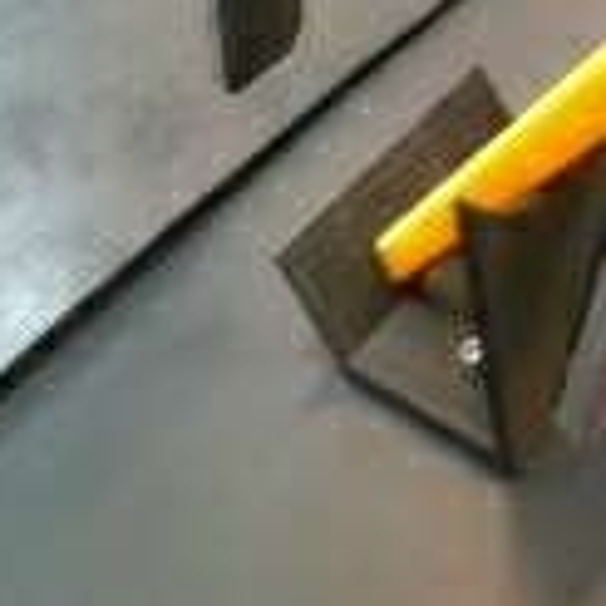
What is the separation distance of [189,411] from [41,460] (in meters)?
0.066

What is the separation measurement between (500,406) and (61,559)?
162 mm

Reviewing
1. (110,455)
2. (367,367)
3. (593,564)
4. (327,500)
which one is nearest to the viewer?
(593,564)

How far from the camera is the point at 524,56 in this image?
417mm

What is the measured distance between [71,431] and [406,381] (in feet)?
0.489

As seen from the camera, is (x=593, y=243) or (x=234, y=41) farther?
(x=593, y=243)

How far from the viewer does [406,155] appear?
316mm

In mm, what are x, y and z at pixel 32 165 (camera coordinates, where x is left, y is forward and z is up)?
(134, 394, 51)

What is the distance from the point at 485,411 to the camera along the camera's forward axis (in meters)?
0.246

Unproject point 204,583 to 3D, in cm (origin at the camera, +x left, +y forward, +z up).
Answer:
(3.2, 25.0, -6.8)

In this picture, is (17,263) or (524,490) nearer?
(524,490)

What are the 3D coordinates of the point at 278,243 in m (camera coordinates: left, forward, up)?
(0.011, 0.374, 0.021)

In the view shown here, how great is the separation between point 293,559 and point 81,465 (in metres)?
0.111

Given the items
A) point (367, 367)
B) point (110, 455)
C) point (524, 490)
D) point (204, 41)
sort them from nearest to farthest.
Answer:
point (524, 490) → point (367, 367) → point (110, 455) → point (204, 41)

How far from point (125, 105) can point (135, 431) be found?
0.155 meters

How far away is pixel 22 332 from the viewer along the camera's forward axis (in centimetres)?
36.9

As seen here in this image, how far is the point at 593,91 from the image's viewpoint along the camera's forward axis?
0.189 meters

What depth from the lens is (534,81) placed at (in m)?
0.395

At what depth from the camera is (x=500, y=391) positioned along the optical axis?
220mm

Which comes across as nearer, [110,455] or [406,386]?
[406,386]

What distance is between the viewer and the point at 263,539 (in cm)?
25.4

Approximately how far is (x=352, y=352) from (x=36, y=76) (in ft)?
0.724

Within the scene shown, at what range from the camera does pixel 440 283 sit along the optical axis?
0.982ft
